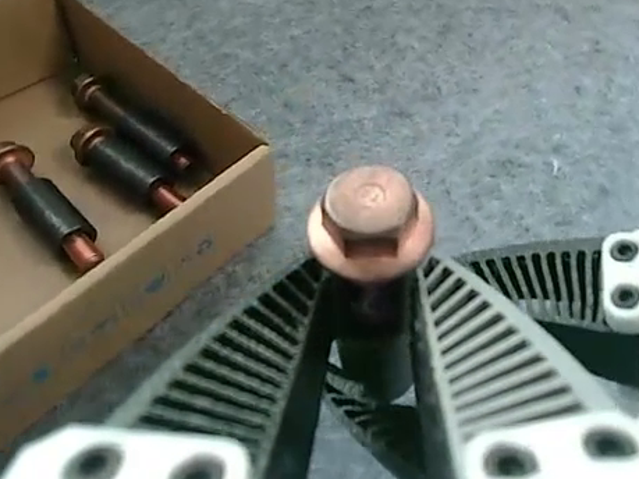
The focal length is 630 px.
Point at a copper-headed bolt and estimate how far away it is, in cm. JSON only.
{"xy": [9, 163], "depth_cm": 26.6}
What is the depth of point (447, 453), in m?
0.079
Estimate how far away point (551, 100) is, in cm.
35.8
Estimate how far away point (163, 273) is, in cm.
22.7
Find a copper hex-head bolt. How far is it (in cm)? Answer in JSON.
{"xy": [371, 226], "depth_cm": 10.2}
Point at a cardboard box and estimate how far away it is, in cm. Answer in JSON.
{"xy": [34, 327], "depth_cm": 18.7}
